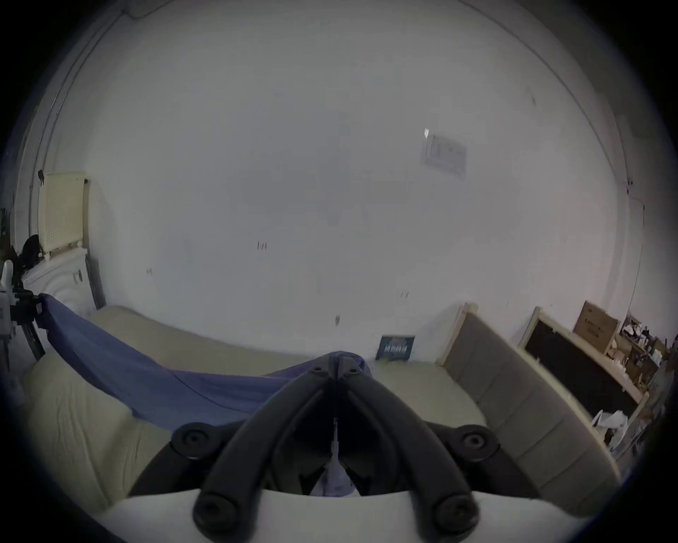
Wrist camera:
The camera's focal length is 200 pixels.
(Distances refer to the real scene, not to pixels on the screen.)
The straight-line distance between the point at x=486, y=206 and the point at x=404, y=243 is 47.1 cm.
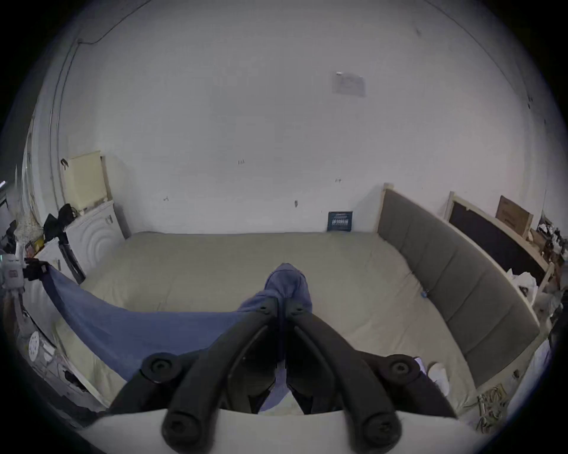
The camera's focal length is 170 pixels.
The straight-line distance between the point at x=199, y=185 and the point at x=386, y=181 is 128.9 cm.
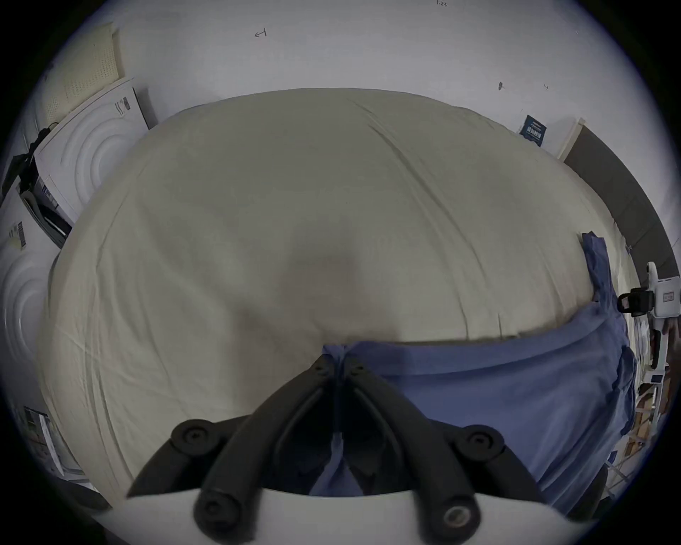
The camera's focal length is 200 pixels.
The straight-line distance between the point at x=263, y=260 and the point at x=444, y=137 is 36.8 cm.
